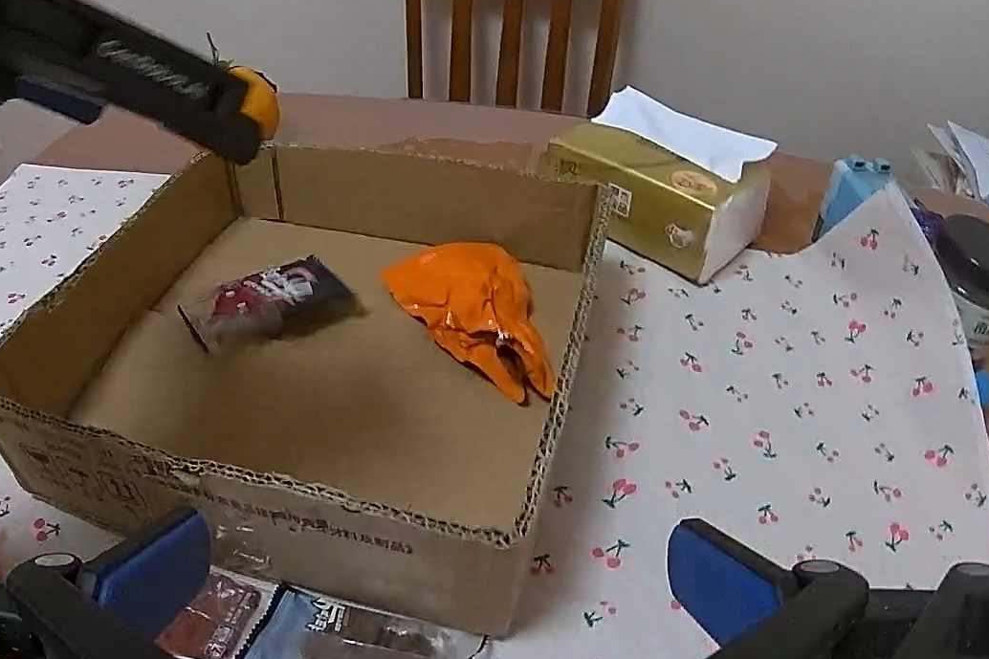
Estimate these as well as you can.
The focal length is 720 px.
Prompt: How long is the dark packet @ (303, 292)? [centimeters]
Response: Looks like 9.0 cm.

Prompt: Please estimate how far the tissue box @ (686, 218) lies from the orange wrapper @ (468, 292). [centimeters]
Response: Looks like 15.2 cm.

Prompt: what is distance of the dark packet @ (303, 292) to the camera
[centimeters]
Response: Around 38.3 cm.

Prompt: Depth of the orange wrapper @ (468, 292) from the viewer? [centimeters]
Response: Looks like 37.7 cm.

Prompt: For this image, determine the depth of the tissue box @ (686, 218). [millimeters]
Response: Close to 418 mm.

